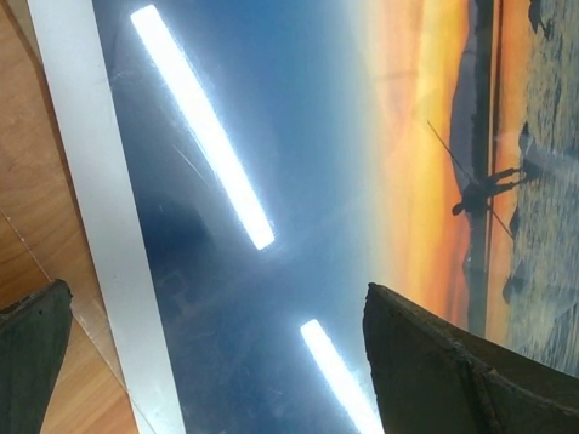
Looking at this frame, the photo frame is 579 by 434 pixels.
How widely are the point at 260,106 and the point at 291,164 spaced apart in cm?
2.4

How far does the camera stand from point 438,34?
0.694 ft

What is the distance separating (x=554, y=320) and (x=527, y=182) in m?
0.10

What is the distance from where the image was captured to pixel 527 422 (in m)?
0.08

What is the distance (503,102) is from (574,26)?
55 mm

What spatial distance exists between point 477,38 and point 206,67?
123 millimetres

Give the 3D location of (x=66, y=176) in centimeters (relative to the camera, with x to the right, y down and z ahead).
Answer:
(-6.2, -1.1, 13.9)

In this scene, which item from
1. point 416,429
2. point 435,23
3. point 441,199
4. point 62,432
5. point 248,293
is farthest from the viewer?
point 441,199

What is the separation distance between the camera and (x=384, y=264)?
0.23m

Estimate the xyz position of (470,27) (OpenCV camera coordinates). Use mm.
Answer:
(71, -75, 221)

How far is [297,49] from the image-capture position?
0.17 meters

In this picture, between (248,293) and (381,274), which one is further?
(381,274)

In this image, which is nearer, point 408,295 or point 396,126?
point 396,126

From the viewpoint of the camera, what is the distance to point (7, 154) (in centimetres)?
12.8

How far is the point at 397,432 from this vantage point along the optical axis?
12.4 cm

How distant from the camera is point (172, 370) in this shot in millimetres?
173

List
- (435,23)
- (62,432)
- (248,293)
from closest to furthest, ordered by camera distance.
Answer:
(62,432) < (248,293) < (435,23)

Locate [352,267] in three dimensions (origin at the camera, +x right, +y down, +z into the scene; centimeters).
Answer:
(2.4, 2.0, 21.4)

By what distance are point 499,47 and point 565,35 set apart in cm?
4.6

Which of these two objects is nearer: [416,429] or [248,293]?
[416,429]

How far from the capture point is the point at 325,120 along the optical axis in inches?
7.44

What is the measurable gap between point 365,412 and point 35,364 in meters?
0.17

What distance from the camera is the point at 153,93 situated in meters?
0.15
